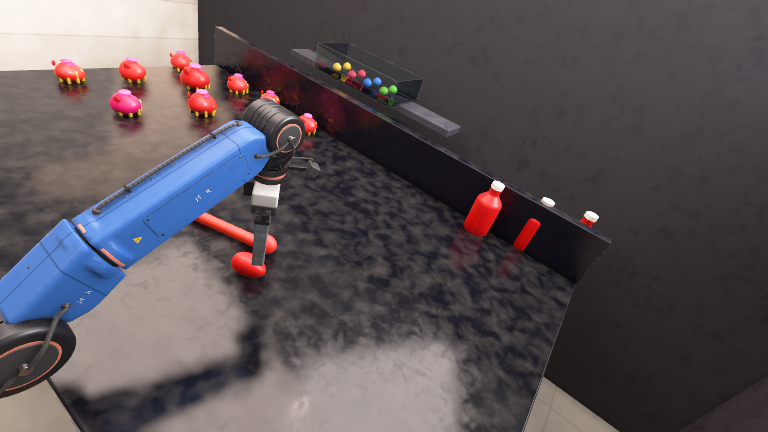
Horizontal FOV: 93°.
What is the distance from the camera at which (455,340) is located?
35.21 inches

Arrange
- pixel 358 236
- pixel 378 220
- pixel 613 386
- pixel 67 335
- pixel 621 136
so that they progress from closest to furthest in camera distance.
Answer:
pixel 67 335, pixel 358 236, pixel 378 220, pixel 621 136, pixel 613 386

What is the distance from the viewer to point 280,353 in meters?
0.742

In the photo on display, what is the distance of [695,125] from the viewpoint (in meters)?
1.189

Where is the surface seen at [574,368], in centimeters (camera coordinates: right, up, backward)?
(91.1, -72.9, -173.4)

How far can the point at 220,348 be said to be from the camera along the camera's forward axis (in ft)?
2.348

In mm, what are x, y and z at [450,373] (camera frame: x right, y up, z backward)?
(150, -354, -815)

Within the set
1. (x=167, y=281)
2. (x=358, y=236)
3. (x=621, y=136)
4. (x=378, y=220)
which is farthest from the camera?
(x=621, y=136)

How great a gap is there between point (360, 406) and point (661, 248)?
4.252ft

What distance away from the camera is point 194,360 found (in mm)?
683

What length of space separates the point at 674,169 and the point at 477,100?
75.7 centimetres

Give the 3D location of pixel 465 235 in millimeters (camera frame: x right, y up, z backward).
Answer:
(288, -69, -1283)

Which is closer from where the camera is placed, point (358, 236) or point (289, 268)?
point (289, 268)

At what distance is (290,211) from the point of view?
1.119 m

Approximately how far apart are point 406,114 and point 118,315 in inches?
47.37

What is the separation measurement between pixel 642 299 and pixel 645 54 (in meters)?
0.925

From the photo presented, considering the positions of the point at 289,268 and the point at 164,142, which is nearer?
the point at 289,268

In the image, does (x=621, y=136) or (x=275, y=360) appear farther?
(x=621, y=136)

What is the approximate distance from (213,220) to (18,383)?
0.514 meters

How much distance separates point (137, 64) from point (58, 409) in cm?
129.4

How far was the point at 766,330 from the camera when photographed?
126.5cm

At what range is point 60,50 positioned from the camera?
6.453 feet

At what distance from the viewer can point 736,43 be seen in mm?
1074
